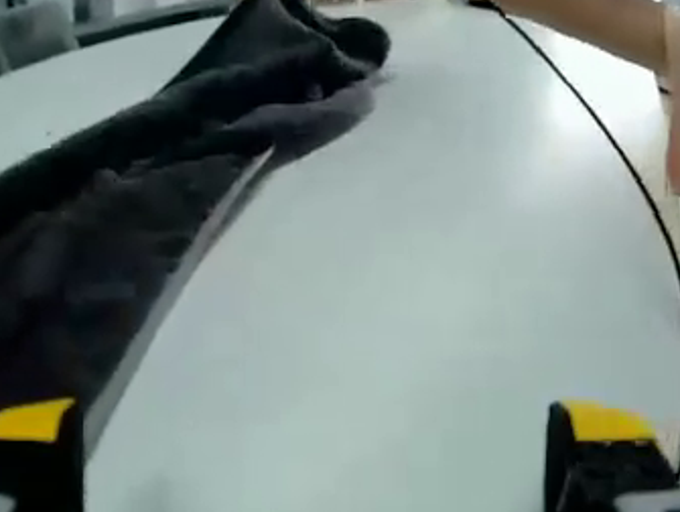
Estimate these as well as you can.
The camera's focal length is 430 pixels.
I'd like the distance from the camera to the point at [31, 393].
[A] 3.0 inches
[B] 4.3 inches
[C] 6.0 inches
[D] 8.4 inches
C

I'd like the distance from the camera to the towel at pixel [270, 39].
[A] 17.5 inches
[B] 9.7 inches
A

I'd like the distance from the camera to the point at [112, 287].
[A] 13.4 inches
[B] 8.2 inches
B

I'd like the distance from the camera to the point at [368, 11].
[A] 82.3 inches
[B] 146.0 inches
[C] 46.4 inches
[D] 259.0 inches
C

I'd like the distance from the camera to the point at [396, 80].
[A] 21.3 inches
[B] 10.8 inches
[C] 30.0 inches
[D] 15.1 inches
A

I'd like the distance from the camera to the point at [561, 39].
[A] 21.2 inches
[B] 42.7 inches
B

